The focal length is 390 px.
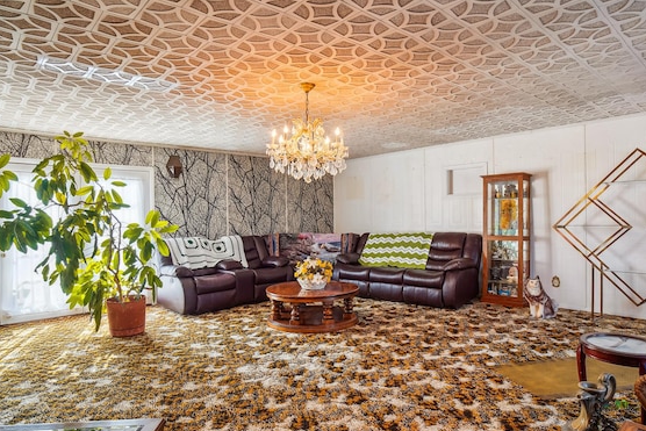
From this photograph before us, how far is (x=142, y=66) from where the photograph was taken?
2922 millimetres

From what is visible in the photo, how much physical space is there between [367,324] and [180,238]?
306cm

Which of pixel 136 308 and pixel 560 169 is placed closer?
pixel 136 308

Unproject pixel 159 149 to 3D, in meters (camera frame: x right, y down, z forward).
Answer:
(-2.47, -1.00, 5.97)

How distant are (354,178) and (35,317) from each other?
17.8 feet

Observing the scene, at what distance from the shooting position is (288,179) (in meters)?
7.34

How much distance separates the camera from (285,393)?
2.66 metres

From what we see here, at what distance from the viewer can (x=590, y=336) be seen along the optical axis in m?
2.45

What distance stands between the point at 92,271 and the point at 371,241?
4117 millimetres

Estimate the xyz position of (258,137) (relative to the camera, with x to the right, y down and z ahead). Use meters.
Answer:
(-0.90, -1.09, 5.48)

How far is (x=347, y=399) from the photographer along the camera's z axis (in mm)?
2543

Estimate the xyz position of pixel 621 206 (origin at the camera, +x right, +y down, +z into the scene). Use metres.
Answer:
(3.59, -0.11, 4.52)

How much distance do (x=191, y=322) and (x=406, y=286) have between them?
2.83 m

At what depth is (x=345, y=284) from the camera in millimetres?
4799

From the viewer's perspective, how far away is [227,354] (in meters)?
3.47

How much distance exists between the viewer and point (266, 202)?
7077mm

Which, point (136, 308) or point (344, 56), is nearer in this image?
point (344, 56)

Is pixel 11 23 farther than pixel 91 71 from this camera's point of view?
No

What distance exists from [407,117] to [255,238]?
10.8ft

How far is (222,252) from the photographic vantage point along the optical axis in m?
6.00

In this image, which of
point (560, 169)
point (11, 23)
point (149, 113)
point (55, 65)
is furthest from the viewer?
point (560, 169)

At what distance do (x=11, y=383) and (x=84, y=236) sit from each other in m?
1.46

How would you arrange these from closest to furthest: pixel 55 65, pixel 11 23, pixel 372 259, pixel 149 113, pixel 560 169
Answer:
1. pixel 11 23
2. pixel 55 65
3. pixel 149 113
4. pixel 560 169
5. pixel 372 259
